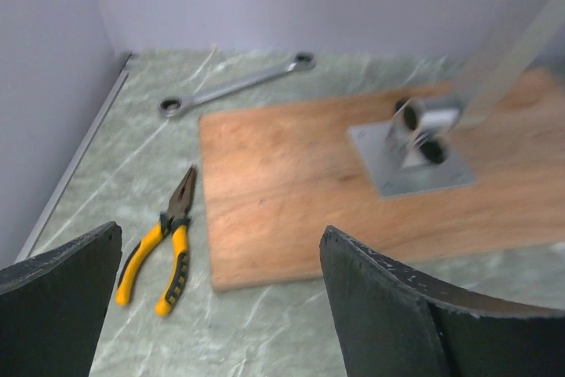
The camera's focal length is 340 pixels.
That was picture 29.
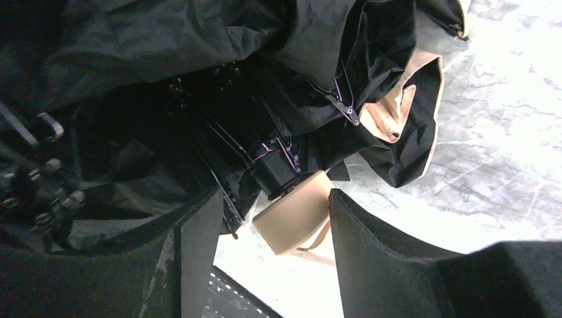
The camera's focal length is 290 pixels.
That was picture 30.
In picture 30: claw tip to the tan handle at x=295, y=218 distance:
1.8 centimeters
